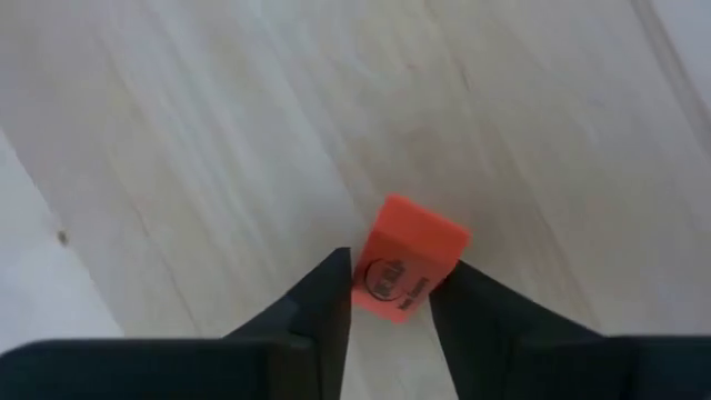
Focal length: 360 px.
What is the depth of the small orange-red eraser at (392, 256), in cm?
9.0
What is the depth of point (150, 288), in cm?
12.0
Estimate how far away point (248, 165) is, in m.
0.113
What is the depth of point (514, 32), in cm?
10.2
